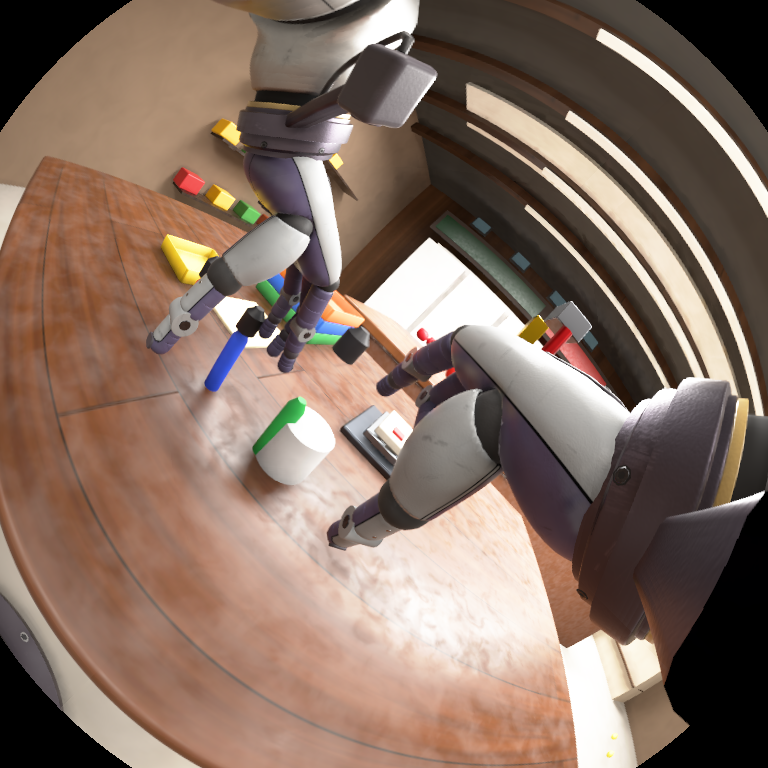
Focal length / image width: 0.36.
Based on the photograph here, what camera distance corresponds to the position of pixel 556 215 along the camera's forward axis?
3277 millimetres

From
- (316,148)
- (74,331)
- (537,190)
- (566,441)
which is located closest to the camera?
(566,441)

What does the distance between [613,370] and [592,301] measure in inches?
93.05

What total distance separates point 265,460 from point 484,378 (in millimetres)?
244

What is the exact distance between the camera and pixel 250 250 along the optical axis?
12.8 centimetres

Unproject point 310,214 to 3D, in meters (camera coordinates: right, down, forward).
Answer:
(-0.041, -0.095, 0.132)

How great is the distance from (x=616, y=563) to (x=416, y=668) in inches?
11.41

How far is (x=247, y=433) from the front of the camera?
0.281 meters

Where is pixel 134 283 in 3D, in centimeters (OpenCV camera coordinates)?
(-35.8, -14.4, 26.3)

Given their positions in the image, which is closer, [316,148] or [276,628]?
[316,148]

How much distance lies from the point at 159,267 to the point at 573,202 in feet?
14.328

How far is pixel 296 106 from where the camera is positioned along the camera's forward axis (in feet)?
0.251

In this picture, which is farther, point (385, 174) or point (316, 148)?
point (385, 174)

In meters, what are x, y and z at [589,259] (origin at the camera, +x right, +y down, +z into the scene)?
(3.264, -1.977, 3.232)

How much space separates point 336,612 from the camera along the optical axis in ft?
0.604

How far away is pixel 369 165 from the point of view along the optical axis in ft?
13.118

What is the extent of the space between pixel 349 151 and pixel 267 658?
520.4 centimetres

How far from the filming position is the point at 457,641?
0.752 feet

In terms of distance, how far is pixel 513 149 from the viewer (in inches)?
97.61

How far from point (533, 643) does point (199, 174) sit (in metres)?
4.197

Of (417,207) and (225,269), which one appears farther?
(417,207)

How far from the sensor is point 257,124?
79 mm

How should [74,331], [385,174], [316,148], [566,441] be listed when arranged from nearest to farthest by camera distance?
[566,441] → [316,148] → [74,331] → [385,174]
